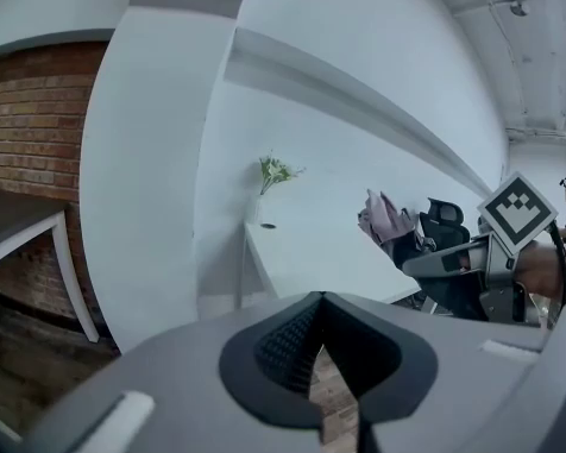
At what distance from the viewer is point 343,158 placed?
0.854 metres

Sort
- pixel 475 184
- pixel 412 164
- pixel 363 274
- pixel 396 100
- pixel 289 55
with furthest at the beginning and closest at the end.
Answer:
pixel 475 184
pixel 412 164
pixel 396 100
pixel 289 55
pixel 363 274

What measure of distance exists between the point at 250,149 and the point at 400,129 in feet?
3.180

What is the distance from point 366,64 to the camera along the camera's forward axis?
22.41 inches

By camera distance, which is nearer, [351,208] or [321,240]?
[321,240]

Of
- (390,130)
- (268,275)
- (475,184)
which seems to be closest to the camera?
(268,275)

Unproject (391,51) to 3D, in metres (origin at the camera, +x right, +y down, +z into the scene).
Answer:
(0.539, -0.936, 0.572)

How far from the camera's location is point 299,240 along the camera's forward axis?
662 mm

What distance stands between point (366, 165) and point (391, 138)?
0.935 feet

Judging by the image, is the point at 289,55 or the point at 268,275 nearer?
the point at 268,275

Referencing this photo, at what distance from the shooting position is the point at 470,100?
0.913m

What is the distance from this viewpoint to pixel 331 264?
1.673 feet

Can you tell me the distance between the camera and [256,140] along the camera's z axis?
709 millimetres

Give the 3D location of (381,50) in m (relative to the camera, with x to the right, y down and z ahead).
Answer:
(0.454, -0.891, 0.558)

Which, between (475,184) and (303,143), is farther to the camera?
(475,184)

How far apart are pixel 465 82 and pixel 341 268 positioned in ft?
7.183

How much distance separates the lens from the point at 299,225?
0.855 meters

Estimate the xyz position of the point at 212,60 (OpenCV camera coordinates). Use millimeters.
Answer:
(-245, -493, 412)

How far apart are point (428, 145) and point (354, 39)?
1.028 metres

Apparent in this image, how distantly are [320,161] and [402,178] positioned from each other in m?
0.687

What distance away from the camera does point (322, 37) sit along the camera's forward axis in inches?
18.97

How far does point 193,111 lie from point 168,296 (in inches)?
24.79

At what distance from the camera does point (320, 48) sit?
498 millimetres
